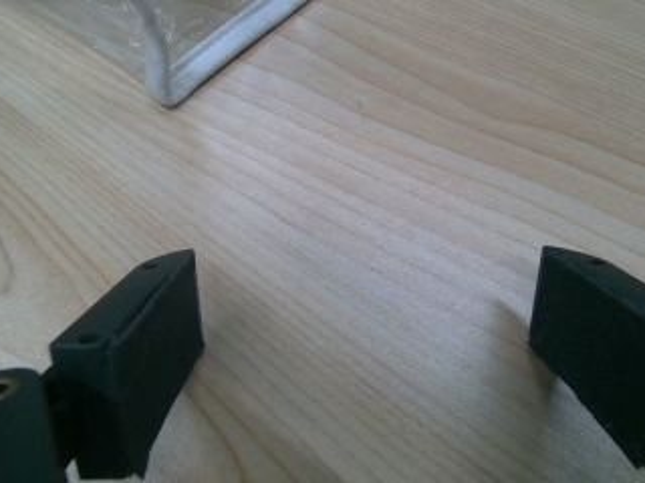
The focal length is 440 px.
What depth does the camera see point x=194, y=246 at (centimetres)?

11.5 cm

Please determine whether point x=271, y=387 is closer to the camera than point x=442, y=194. (yes/no)

Yes

is point x=71, y=196 closer than 5 cm to the camera
(yes/no)

No

What's the distance from my viewpoint to point x=305, y=149 (centimetres)?

13.0 cm

Distance of point x=65, y=284 from the lens (centimetres)?

11.0 cm

